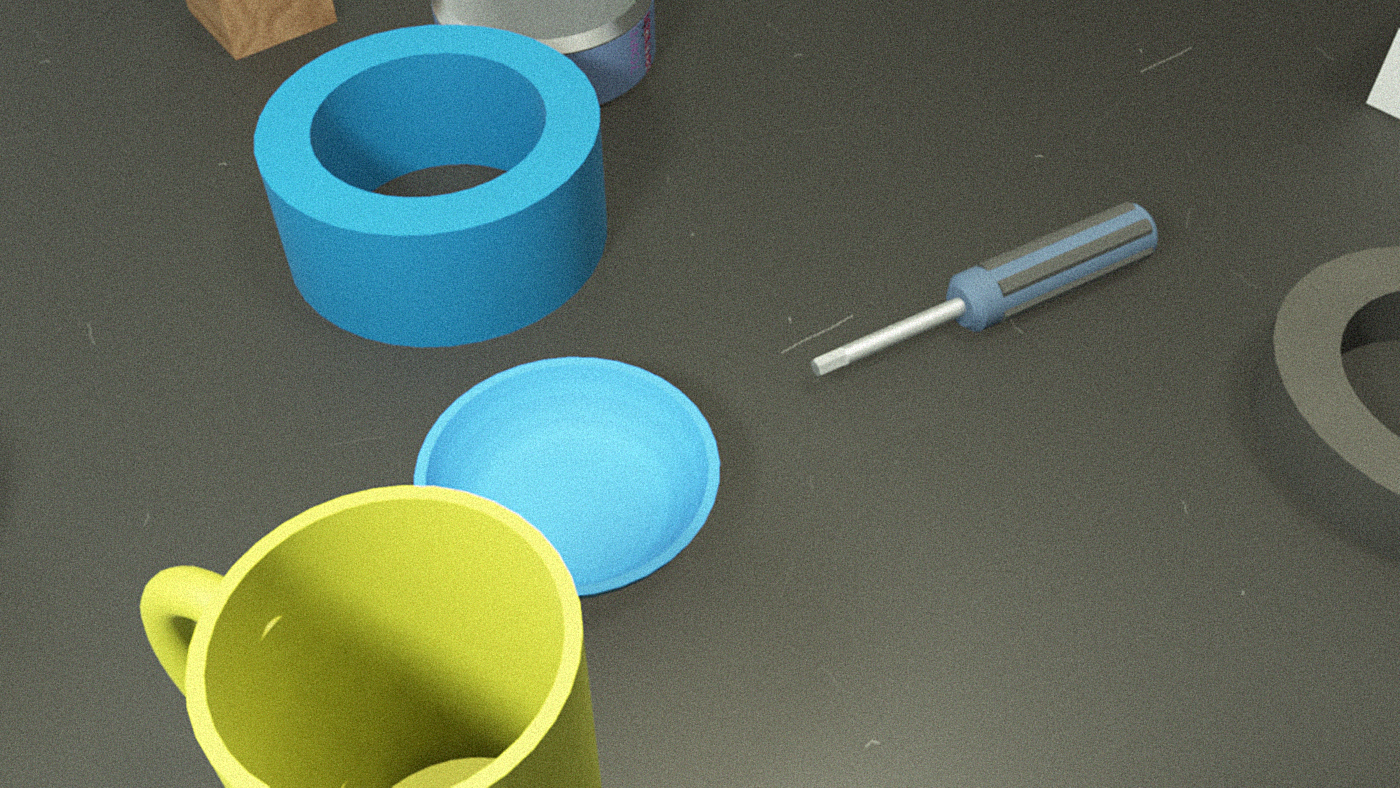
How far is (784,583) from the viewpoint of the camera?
1.240 ft

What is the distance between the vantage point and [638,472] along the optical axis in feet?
1.31

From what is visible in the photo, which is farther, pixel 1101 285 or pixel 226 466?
pixel 1101 285

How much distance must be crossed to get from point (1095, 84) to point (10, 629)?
423 mm

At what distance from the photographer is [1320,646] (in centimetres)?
36.5

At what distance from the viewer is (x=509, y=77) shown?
1.517 feet

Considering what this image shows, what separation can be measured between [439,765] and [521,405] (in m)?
0.11

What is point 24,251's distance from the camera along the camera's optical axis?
0.47m

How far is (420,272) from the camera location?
41.4 cm

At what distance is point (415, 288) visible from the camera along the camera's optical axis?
41.9 centimetres

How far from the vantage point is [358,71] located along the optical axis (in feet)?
1.50

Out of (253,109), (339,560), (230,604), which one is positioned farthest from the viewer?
(253,109)

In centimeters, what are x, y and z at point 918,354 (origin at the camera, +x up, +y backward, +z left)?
(1.3, -43.6, -7.0)

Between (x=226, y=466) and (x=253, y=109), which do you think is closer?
(x=226, y=466)

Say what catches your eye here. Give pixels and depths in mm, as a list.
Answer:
- screwdriver [1021,280]: 431 mm
- bowl [583,463]: 401 mm

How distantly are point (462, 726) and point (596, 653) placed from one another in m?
0.05

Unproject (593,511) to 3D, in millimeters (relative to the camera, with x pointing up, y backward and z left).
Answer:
(-34, -390, 31)

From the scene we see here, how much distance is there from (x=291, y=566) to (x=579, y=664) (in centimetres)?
6.3
